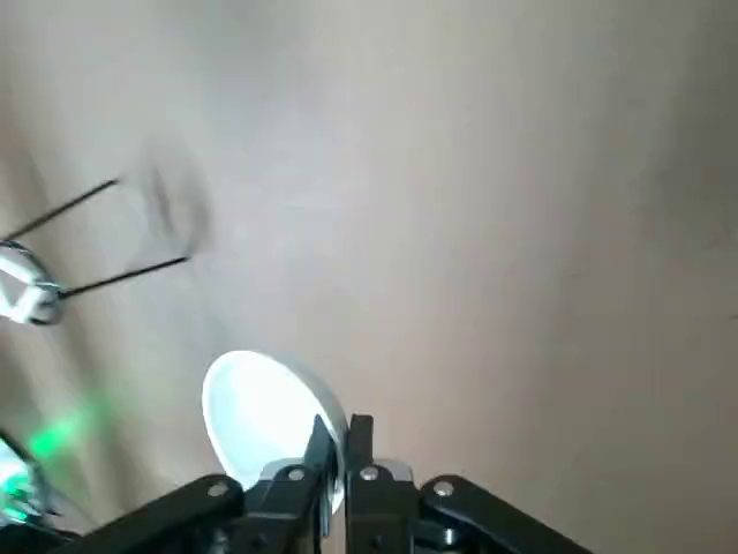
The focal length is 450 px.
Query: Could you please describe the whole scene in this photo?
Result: A black gripper reaches in from the bottom edge, with its jaws at the rim of a white, round, cup-like object. Behind it is a plain, blurry beige-grey surface with soft shadows. At the left edge are a pale object with two thin dark rods sticking out and, lower down, something lit by a bright green glow.
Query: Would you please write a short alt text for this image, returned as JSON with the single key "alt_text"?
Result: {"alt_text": "A black gripper at the rim of a white round cup-like object against a plain beige-grey surface, with a green glow at the left."}
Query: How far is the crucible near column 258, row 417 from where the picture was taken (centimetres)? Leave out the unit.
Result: 17.1
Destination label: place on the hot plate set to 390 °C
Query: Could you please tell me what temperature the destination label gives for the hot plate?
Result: 390 °C
